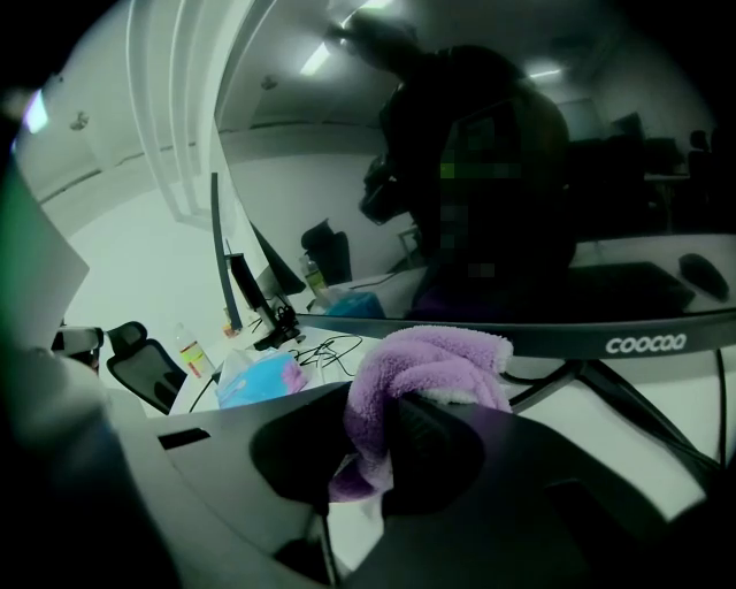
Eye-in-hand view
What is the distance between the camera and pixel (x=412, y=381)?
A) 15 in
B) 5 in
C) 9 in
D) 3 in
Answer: D)
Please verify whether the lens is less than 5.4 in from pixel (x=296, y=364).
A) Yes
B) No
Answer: B)
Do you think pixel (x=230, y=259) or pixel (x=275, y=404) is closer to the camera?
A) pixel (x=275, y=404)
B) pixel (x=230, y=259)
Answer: A)
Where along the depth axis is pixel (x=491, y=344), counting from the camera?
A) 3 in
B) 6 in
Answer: A)
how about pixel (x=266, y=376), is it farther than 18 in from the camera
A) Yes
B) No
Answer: B)
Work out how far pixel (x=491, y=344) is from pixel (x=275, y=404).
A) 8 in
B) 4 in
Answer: B)
